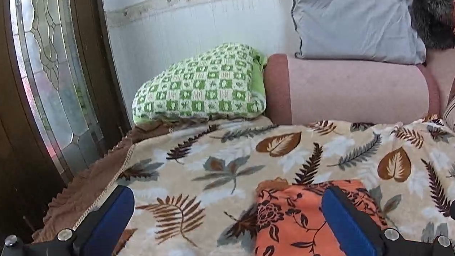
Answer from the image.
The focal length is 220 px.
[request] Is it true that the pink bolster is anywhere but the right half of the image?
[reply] No.
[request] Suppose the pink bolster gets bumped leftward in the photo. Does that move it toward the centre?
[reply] Yes.
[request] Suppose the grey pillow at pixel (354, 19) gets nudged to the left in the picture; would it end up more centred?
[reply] Yes.
